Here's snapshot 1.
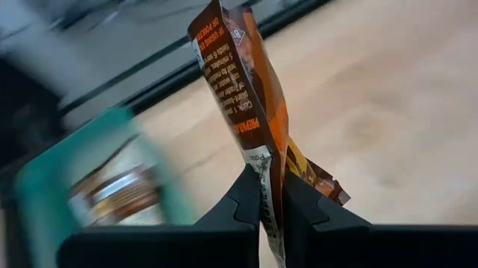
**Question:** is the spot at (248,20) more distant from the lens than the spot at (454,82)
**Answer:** no

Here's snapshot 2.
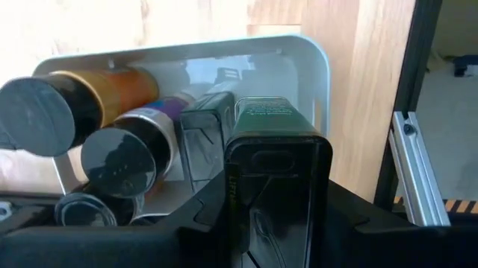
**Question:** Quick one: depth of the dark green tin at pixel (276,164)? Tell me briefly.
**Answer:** It's 7.2 cm away.

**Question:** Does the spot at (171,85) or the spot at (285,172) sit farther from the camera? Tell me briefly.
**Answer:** The spot at (171,85), by depth.

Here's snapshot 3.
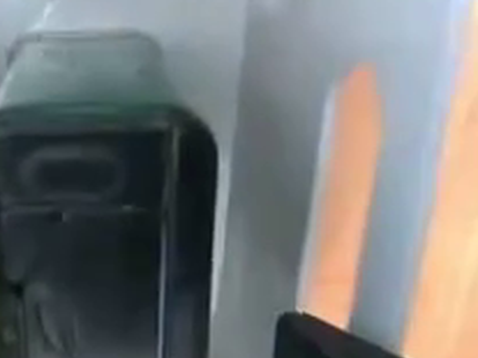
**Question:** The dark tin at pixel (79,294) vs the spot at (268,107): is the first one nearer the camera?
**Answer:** yes

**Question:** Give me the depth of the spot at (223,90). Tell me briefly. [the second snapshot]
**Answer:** I'd say 22.4 cm.

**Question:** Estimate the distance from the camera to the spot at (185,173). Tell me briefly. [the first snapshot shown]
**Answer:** About 28.5 cm from the camera.

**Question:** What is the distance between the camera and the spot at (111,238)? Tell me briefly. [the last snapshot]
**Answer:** It's 8.8 cm away.

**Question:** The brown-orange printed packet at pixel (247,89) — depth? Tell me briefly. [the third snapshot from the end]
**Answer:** Close to 7.0 cm.

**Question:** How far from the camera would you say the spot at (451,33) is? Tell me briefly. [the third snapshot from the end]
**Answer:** 31.0 cm, roughly.

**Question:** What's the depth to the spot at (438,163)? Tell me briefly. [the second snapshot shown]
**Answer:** Around 103.1 cm.

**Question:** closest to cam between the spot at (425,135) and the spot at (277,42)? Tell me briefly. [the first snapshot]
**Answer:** That's the spot at (425,135).

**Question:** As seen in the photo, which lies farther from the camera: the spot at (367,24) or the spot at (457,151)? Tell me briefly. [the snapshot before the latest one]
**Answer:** Looks like the spot at (457,151).

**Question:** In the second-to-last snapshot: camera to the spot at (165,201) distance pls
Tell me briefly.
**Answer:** I'd say 20.4 cm.

